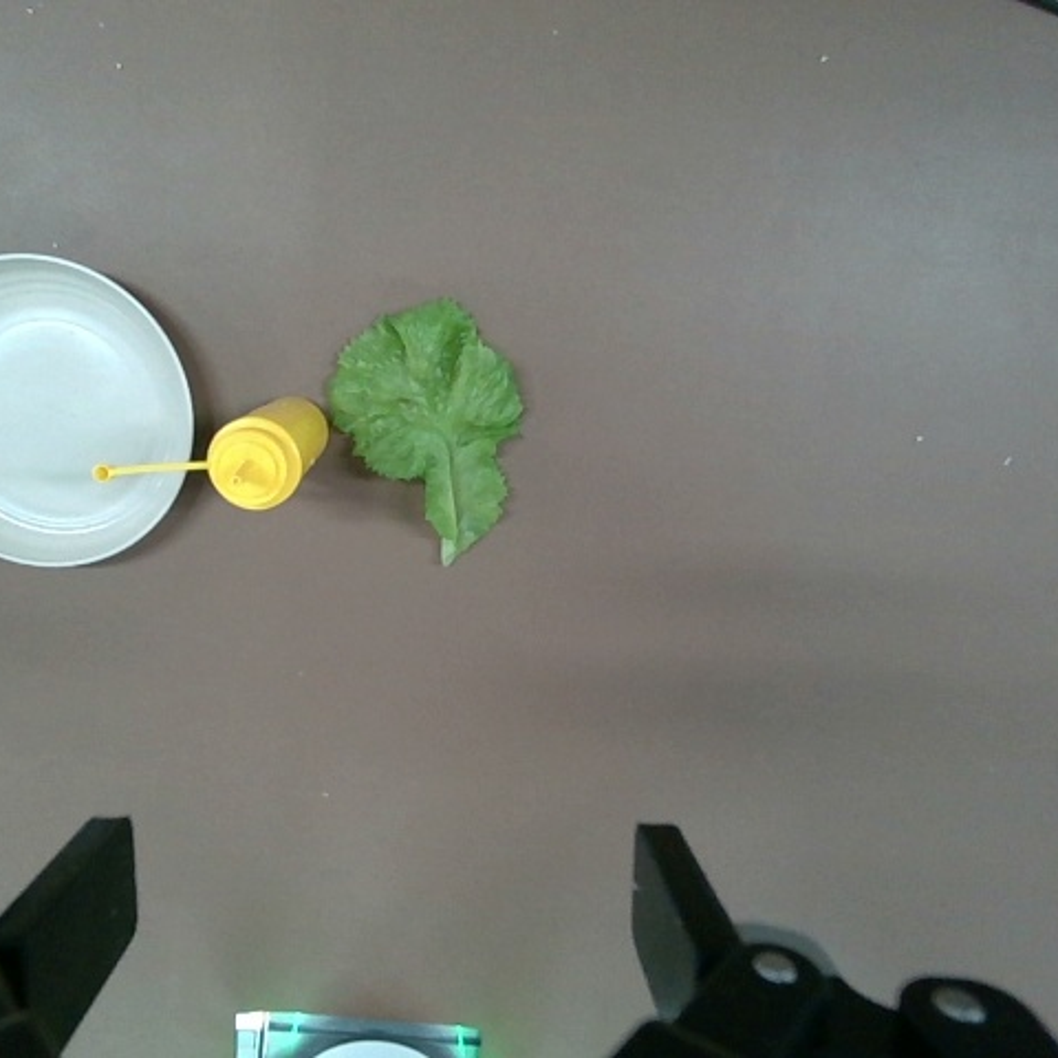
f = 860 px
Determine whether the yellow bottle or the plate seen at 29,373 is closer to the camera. the yellow bottle
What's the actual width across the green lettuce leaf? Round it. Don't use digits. fourteen centimetres
